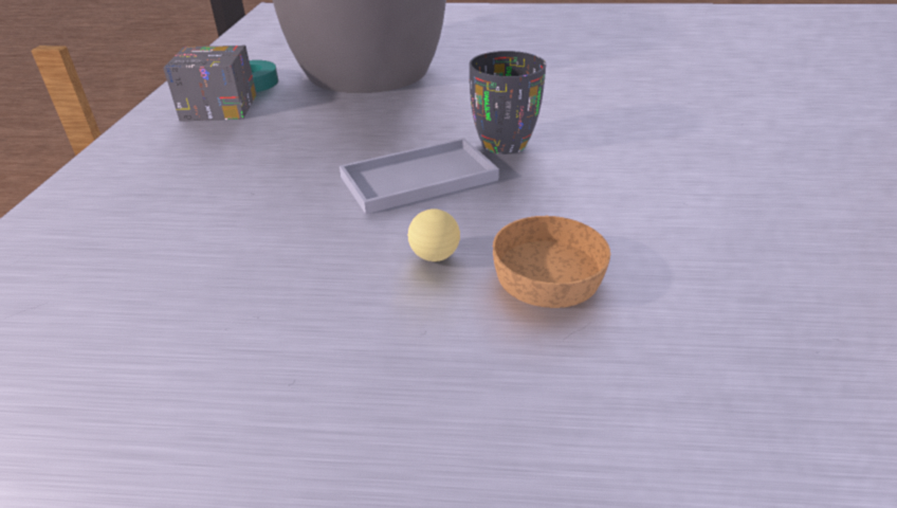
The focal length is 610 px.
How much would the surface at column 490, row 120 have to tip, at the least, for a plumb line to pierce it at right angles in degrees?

81 deg

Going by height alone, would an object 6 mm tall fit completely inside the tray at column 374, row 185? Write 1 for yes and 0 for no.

1

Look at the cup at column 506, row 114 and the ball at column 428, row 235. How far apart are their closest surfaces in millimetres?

151 mm

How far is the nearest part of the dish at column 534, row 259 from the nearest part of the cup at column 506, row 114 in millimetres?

142 mm

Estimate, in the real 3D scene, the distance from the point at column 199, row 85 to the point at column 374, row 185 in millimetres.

261 mm

